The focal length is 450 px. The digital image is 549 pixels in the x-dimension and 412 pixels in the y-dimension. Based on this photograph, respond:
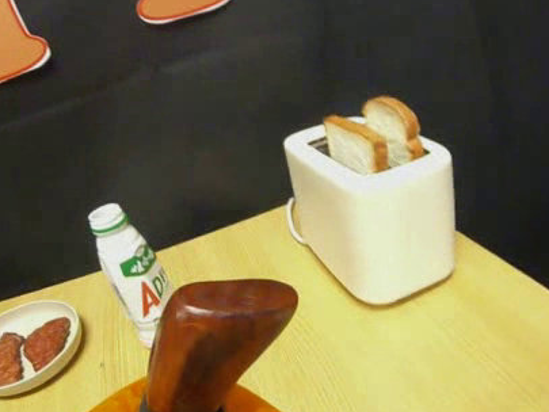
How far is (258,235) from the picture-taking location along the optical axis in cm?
65.5

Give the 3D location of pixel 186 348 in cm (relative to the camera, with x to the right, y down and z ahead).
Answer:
(-1.8, 3.5, 8.8)

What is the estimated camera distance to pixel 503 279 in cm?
41.0

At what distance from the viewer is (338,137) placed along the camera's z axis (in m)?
0.43

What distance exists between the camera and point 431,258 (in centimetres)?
38.8

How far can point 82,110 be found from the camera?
60.7cm

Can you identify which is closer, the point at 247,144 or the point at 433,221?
the point at 433,221

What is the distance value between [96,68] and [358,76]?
0.43 metres

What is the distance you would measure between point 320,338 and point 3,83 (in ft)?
1.97

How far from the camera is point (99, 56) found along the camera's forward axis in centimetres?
58.2

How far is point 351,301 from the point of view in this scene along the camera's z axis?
0.46 m

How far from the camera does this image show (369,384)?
349mm

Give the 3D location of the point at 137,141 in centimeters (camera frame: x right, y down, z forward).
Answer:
(-21.4, -11.6, 65.6)

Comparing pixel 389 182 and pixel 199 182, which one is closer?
pixel 389 182

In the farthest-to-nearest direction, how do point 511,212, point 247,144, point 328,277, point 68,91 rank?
point 511,212 → point 247,144 → point 68,91 → point 328,277

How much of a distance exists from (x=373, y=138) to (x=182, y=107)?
38.6 centimetres

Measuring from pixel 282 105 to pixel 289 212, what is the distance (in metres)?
0.20

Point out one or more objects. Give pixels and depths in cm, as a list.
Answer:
- wooden spoon (206, 354): 8.9 cm
